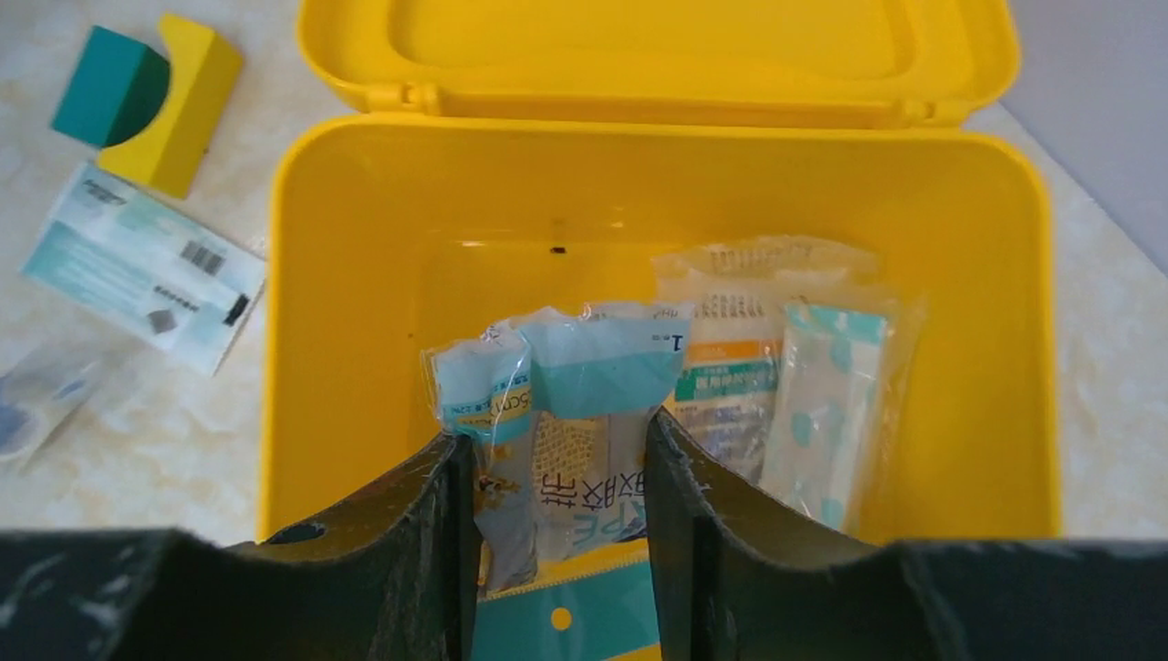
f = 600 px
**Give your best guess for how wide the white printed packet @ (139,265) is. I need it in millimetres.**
59 mm.

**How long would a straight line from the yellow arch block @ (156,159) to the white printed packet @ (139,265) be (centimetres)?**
5.2 cm.

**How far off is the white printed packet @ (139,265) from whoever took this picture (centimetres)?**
27.4 cm.

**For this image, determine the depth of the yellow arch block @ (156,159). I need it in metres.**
0.256 m.

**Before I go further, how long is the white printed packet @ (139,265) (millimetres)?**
103 mm.

